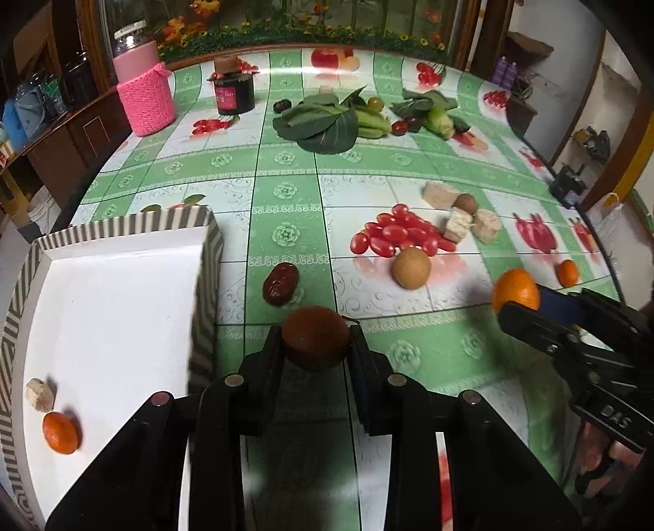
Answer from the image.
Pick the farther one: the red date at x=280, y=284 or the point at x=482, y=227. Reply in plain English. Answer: Farther: the point at x=482, y=227
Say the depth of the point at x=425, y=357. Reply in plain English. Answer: I'd say 14.2 cm.
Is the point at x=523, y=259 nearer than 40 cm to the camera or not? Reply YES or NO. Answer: YES
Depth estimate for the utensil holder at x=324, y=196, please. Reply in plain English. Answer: I can't see the utensil holder here.
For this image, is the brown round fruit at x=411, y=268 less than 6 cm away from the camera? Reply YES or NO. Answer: NO
